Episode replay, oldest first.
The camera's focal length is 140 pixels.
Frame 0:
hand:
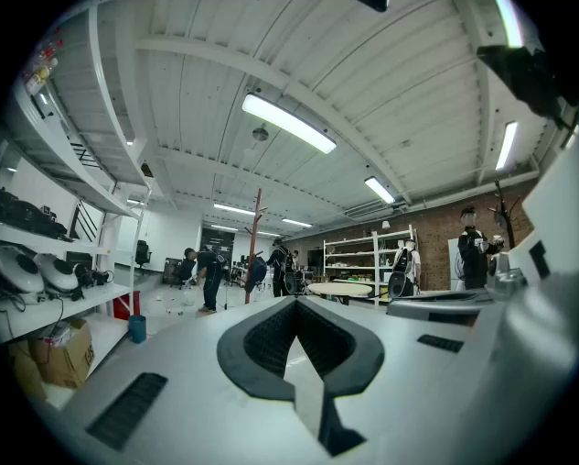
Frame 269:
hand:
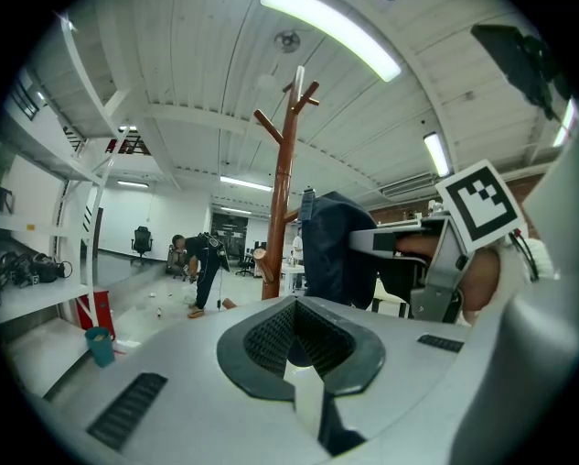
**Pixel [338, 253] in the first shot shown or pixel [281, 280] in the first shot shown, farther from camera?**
pixel [338, 253] in the first shot shown

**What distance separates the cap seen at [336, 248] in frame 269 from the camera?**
0.17 metres

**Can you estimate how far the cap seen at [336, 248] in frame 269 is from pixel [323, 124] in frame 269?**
2.21 metres

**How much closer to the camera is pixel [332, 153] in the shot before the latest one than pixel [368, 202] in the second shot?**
1.86 metres

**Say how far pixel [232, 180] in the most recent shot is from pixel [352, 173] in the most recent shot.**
2.56 metres

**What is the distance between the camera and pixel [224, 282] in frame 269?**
3.45 metres

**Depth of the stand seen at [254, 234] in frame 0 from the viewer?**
1.06 metres

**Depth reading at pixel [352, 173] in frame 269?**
2.63 metres

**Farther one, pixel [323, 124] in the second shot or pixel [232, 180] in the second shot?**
pixel [232, 180] in the second shot

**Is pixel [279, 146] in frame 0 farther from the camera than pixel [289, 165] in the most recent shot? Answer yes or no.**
yes

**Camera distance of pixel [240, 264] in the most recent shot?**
4.88 metres

